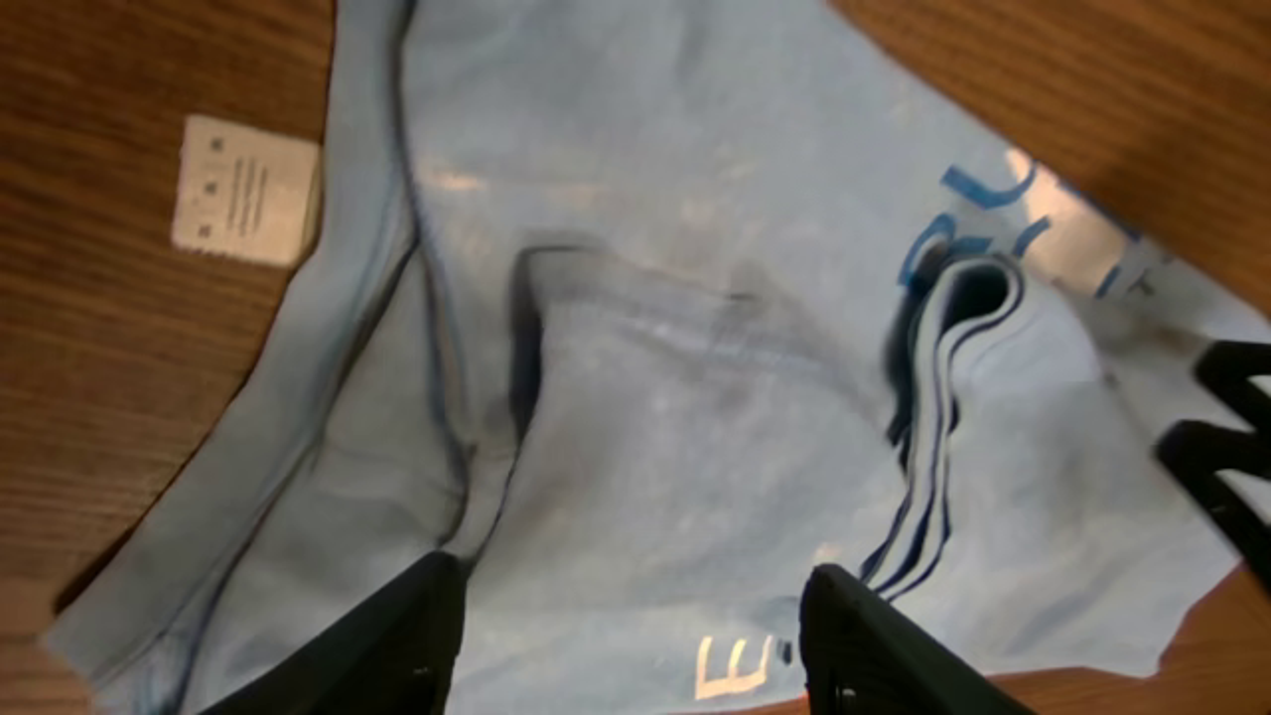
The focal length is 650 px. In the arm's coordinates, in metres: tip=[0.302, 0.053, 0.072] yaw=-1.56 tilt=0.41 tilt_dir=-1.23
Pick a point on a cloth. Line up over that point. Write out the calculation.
Cloth: pixel (632, 378)
Spot straight below the gripper: (535, 430)
Error right in the image ≈ 0.024 m
Error up in the image ≈ 0.010 m
Image right, in the arm's axes = (cos(yaw), sin(yaw)) = (cos(-1.56), sin(-1.56)) = (0.011, -1.000)
Image up, in the arm's axes = (-sin(yaw), cos(yaw)) = (1.000, 0.011)
Move = error right * image right + error up * image up = 0.024 * (0.011, -1.000) + 0.010 * (1.000, 0.011) = (0.010, -0.024) m
Target = tip + move = (0.302, 0.053) + (0.010, -0.024) = (0.312, 0.029) m
Distance to move = sqrt(0.010^2 + (-0.024)^2) = 0.026 m
Lined up before the move (within 0.02 m)? 0.026 >= 0.02, so no
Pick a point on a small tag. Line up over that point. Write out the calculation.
Small tag: pixel (249, 195)
Spot straight below the gripper: (535, 430)
Error right in the image ≈ -0.052 m
Error up in the image ≈ 0.051 m
Image right, in the arm's axes = (cos(yaw), sin(yaw)) = (cos(-1.56), sin(-1.56)) = (0.011, -1.000)
Image up, in the arm's axes = (-sin(yaw), cos(yaw)) = (1.000, 0.011)
Move = error right * image right + error up * image up = -0.052 * (0.011, -1.000) + 0.051 * (1.000, 0.011) = (0.050, 0.053) m
Target = tip + move = (0.302, 0.053) + (0.050, 0.053) = (0.352, 0.106) m
Distance to move = sqrt(0.050^2 + 0.053^2) = 0.073 m
Lined up before the move (within 0.02 m)? 0.073 >= 0.02, so no
